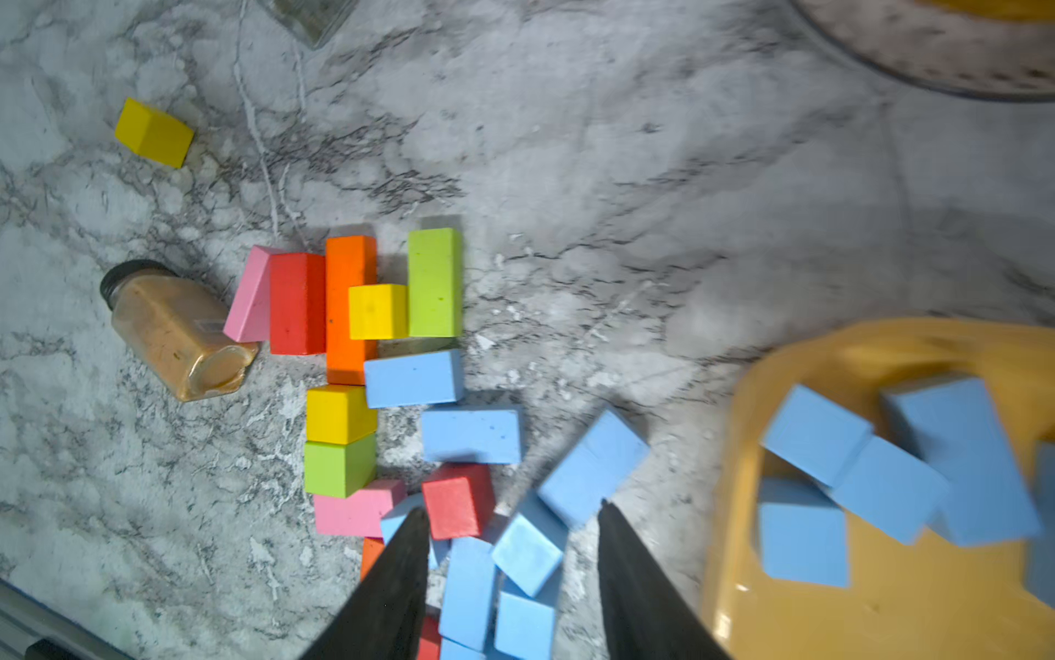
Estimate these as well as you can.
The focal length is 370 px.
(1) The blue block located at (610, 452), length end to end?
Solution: 0.061 m
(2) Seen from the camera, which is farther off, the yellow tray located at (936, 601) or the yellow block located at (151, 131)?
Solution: the yellow block
